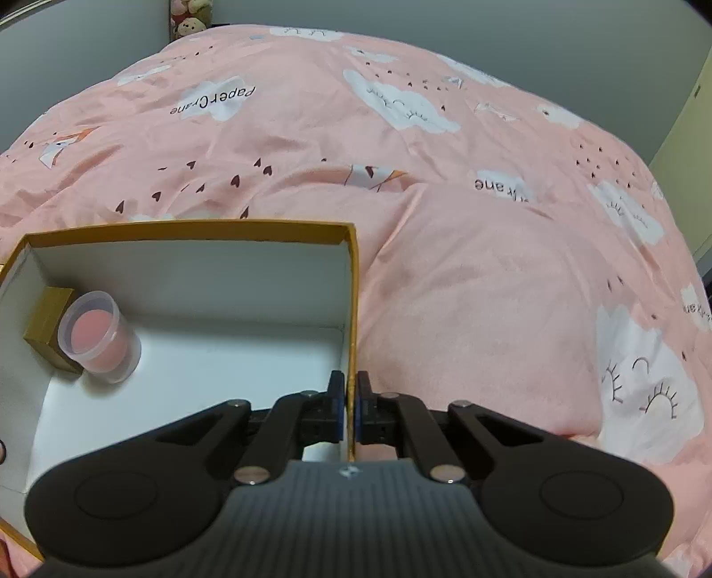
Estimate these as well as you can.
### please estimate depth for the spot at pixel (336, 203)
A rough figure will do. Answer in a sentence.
I'd say 29 cm.

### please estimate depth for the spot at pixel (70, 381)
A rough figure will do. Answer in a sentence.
I'd say 21 cm.

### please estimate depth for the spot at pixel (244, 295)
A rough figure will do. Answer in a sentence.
I'd say 22 cm.

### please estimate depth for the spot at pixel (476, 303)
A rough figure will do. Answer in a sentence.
I'd say 21 cm.

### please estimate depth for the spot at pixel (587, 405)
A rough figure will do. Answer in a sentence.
I'd say 17 cm.

